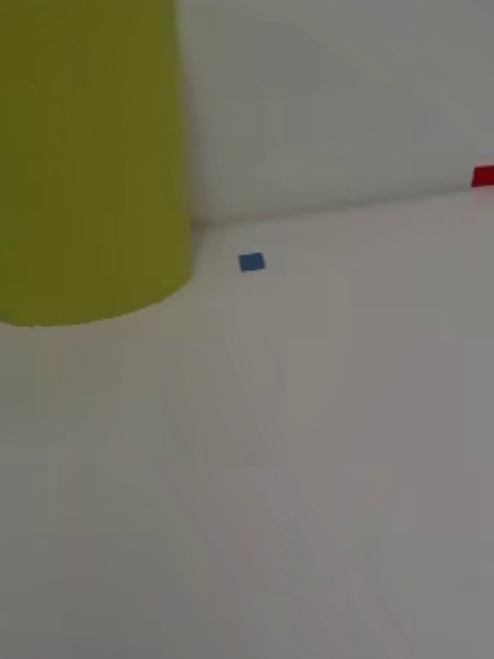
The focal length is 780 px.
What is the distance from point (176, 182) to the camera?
543 mm

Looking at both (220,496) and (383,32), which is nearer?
(220,496)

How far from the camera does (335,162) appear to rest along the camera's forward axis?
68.0cm

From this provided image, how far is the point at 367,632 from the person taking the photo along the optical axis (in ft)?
0.852

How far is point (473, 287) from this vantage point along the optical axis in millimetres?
506

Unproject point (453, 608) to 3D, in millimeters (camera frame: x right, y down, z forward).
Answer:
(71, 96, 265)

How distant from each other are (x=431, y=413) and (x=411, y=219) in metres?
0.305

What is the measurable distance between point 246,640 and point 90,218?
0.312 metres

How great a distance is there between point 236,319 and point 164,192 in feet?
0.337

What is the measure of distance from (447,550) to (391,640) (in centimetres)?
4.8

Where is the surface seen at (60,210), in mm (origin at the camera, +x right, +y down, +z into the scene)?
(-117, -75, 494)

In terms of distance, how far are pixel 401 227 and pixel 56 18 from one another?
313 mm

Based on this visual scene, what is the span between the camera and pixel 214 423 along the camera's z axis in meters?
0.394

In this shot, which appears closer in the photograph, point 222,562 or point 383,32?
point 222,562

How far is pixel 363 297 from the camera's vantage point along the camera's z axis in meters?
0.514

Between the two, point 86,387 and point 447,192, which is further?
point 447,192

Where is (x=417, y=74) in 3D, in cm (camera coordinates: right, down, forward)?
(14.2, -21.3, 65.1)

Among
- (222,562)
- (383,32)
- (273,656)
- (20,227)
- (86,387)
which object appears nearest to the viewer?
(273,656)

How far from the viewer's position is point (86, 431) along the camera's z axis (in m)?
0.401

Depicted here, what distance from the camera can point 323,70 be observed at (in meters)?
0.643

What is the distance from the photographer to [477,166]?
694mm

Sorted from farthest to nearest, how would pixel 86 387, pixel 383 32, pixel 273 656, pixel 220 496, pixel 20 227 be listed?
pixel 383 32 → pixel 20 227 → pixel 86 387 → pixel 220 496 → pixel 273 656

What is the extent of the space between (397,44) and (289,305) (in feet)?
0.873
